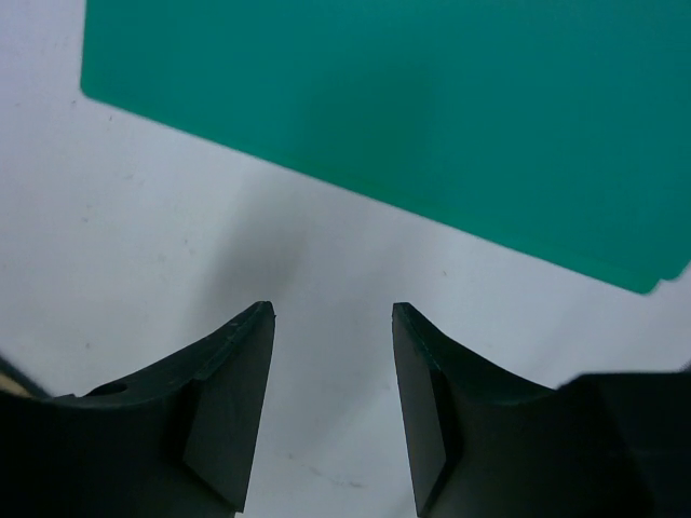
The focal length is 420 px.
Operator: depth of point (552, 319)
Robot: It's roughly 24 cm from the lens.
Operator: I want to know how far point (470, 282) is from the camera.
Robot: The camera is 23 cm from point (470, 282).
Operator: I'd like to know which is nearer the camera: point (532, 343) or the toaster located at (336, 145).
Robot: I can't find the toaster in this picture.
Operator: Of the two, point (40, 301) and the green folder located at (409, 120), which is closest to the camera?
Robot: The green folder located at (409, 120).
